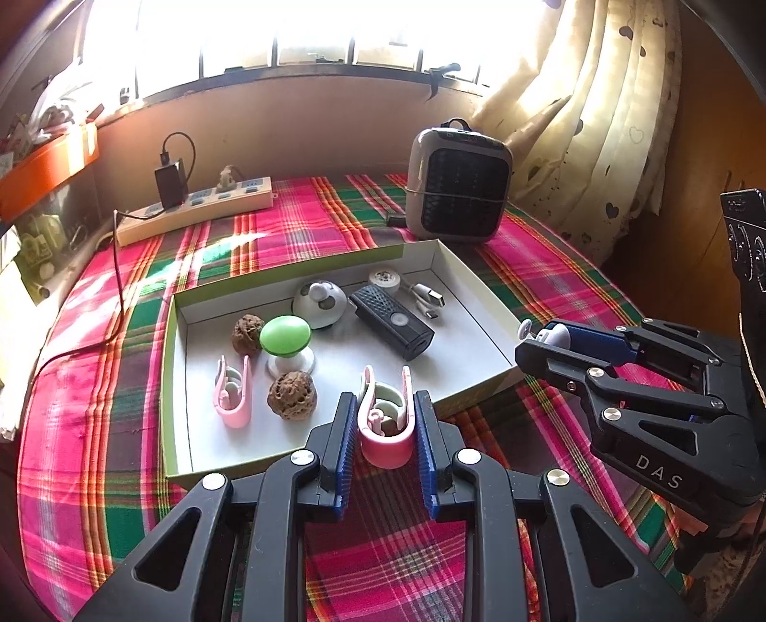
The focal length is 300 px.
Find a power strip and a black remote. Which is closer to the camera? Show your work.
Power strip: at (251, 195), depth ≈ 34.9 cm
Black remote: at (389, 320), depth ≈ 20.5 cm
Compare the depths: 20.5 < 34.9
Closer: black remote
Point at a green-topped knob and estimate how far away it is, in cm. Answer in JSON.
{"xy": [286, 335], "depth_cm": 17.6}
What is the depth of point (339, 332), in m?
0.223
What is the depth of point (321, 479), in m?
0.073
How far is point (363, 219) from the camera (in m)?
0.361
